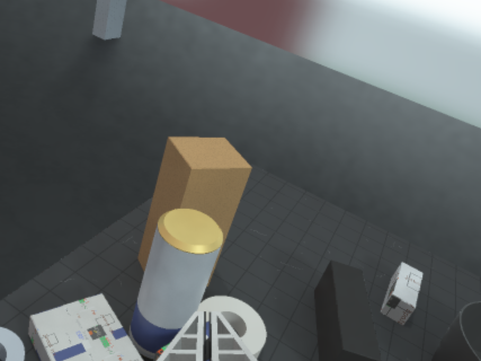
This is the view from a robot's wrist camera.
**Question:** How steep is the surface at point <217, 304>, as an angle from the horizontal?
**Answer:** 0°.

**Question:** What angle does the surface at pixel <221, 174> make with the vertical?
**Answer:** 1°.

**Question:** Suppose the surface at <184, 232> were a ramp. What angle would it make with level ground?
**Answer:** 0°.

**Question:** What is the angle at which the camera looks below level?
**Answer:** 29°.

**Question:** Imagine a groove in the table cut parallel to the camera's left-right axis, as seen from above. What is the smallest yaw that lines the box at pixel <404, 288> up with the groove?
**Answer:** 63°.

